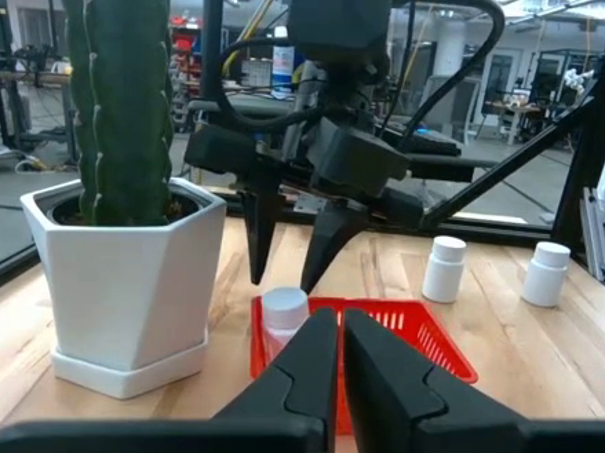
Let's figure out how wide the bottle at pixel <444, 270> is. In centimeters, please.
4.2
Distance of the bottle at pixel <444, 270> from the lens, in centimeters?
52.8
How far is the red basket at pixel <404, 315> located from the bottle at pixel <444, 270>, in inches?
5.2
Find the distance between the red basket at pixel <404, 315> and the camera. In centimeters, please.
42.4
